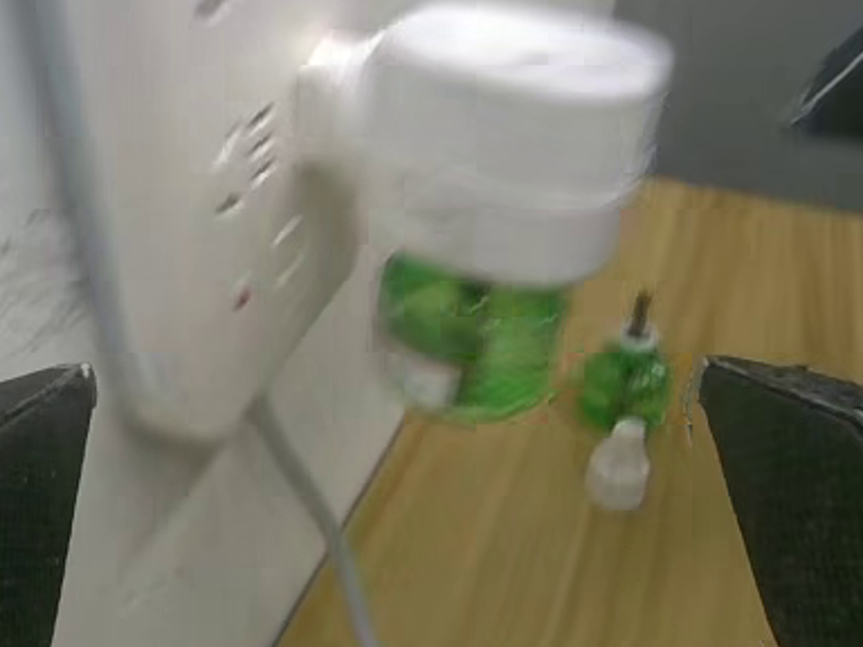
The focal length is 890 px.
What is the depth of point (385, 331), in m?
0.18
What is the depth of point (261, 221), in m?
0.18
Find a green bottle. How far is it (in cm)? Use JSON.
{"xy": [630, 374], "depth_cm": 42.2}
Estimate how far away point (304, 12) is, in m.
0.17
